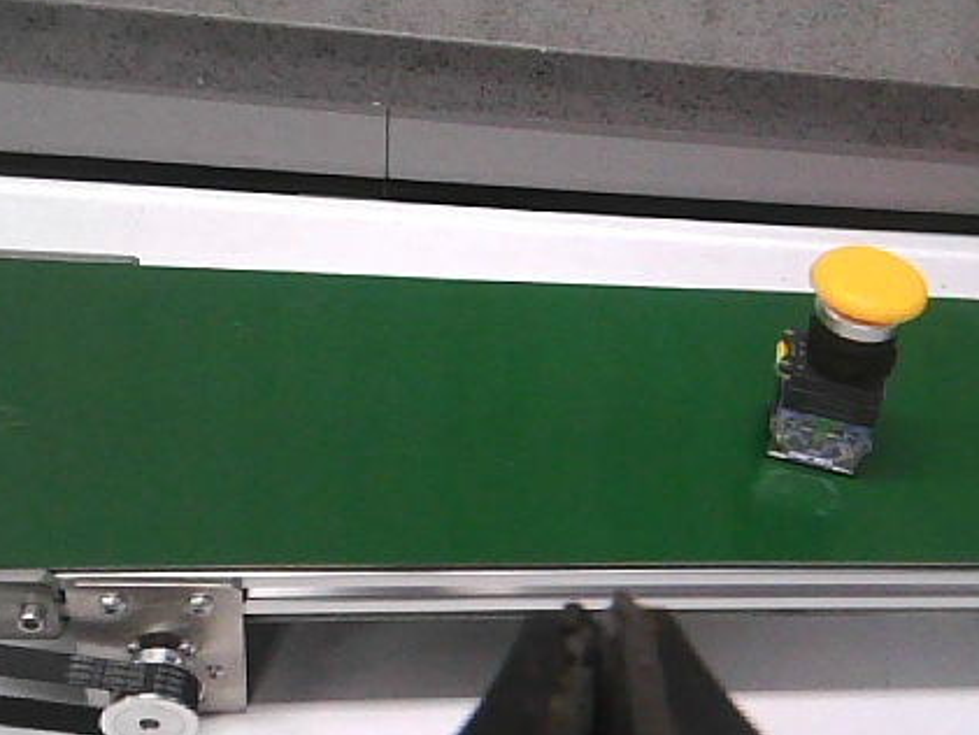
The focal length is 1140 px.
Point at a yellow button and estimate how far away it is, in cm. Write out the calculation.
Position in the image: (863, 282)
Opposite edges: (812, 286), (924, 286)
Apparent size = 924 − 812 = 112 px
Physical size ≈ 3.7 cm
Distance from the camera = focal length × physical size / apparent size = 1140 × 3.7 / 112 = 37.7 cm
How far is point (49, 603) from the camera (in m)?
0.332
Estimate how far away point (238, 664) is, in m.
0.364
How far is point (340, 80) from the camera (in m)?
0.561
